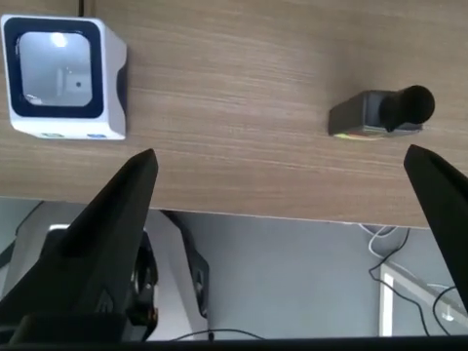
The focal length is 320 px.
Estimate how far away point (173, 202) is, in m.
0.357
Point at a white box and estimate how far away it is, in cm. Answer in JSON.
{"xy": [65, 53], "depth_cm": 28.8}
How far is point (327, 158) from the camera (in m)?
0.373
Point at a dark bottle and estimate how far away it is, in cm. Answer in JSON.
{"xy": [382, 113], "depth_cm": 26.8}
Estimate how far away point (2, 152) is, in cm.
34.3
